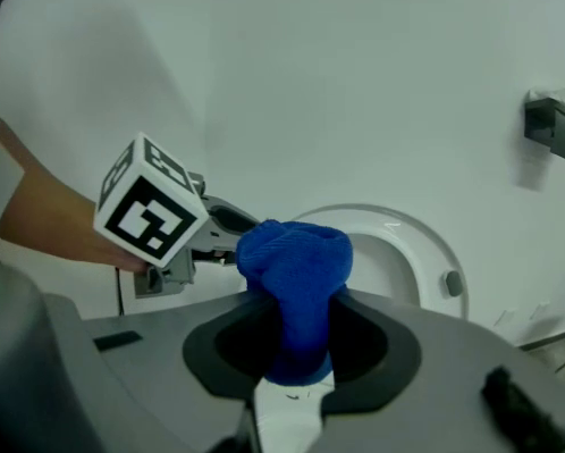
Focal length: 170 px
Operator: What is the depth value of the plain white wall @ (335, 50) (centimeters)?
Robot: approximately 30.1 cm
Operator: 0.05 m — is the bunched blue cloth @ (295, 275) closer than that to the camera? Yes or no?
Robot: no
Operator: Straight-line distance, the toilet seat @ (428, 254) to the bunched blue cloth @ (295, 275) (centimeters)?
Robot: approximately 19.1 cm
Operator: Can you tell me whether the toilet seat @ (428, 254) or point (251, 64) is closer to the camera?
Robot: the toilet seat @ (428, 254)
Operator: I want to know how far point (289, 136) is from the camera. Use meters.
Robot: approximately 0.446 m
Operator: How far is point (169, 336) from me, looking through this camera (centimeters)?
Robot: approximately 5.2 cm
